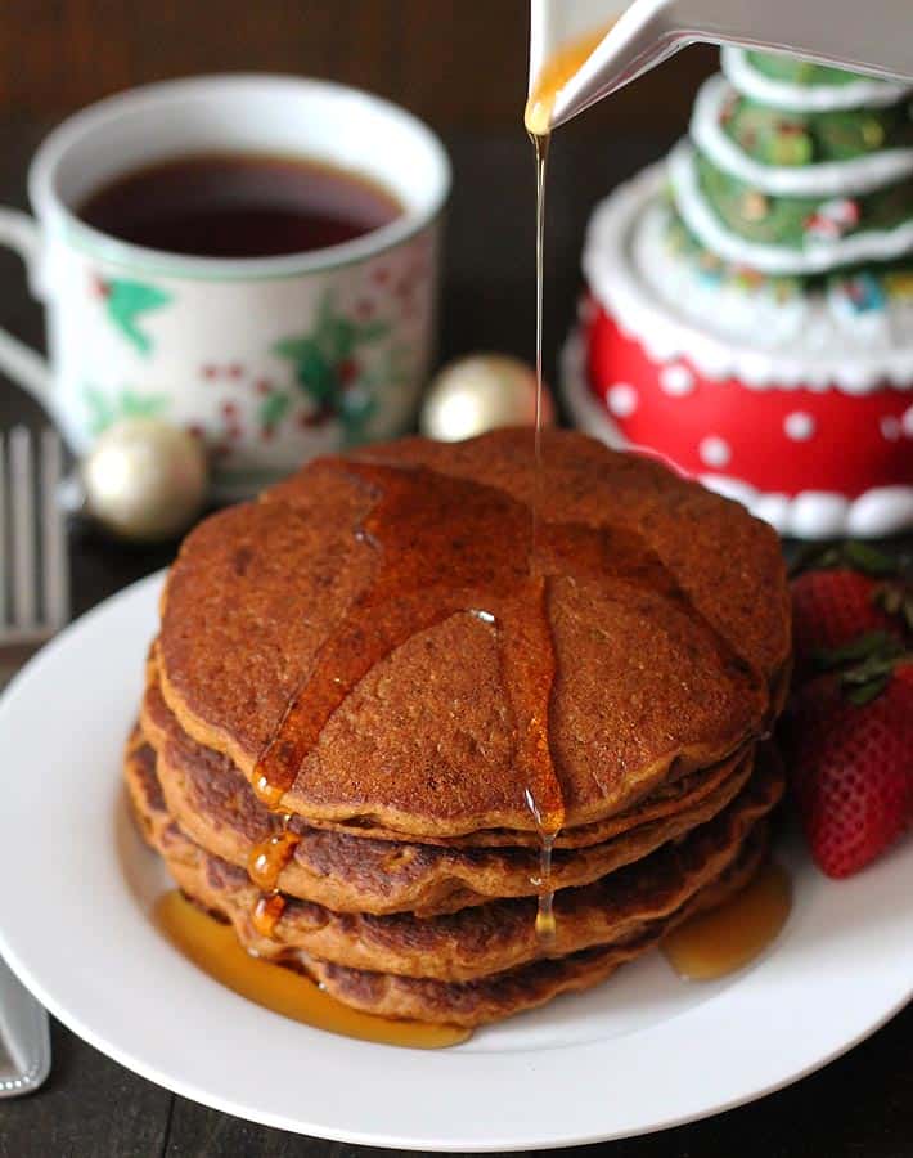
Query: Please determine how far apart the gold ornament ball at (481, 398) and the top pancake at (457, 668) are. Give it in centimeters.
Result: About 16 cm.
Query: Please compute the straight-line distance between the red fruit at (833, 611) and the stack of pancakes at (464, 719). Give it in centimeters.
Result: About 10 cm.
Query: Are the camera and the stack of pancakes separated by more than 70 cm? True or false?
Result: False
Query: Give me the depth of the point at (318, 645). Give it in centimeters.
Result: It's about 47 cm away.
Query: In this photo, does the top pancake at (457, 668) lie less than 21 cm from the point the shot was taken from? True or false?
Result: False
Query: Would the red fruit at (833, 611) be farther from the viewpoint than the gold ornament ball at (481, 398)? True or false?
Result: False
Query: Is the point at (639, 368) nearer the camera than the point at (662, 4), or is it the reverse?
Result: Going with the point at (662, 4).
